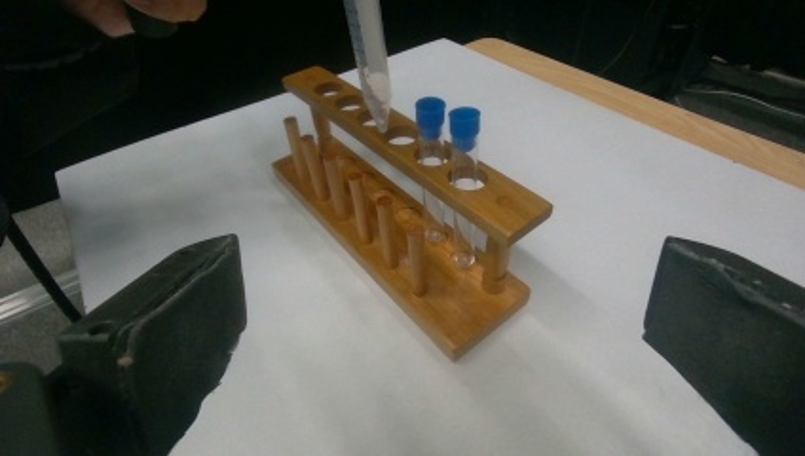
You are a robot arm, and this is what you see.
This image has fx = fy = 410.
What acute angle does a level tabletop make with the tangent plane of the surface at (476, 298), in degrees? 2
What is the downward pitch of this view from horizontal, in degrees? 45
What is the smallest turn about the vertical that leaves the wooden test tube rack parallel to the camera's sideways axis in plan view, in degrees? 52
